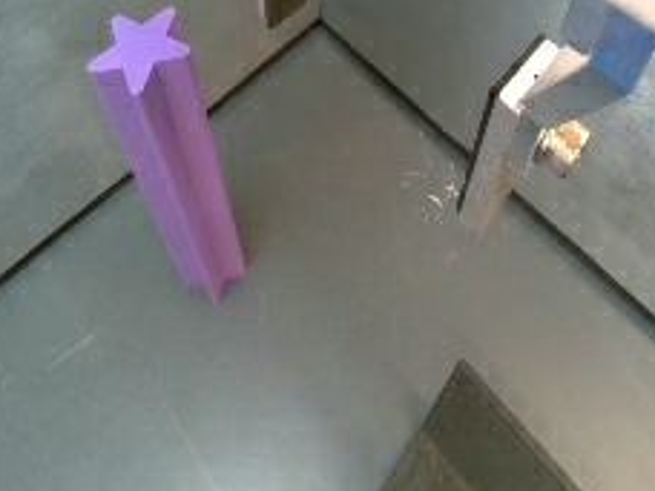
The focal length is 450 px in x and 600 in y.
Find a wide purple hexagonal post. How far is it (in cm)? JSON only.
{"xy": [147, 84], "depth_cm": 18.9}
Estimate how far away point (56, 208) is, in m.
0.321
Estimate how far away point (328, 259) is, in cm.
31.9
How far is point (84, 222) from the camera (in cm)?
33.3
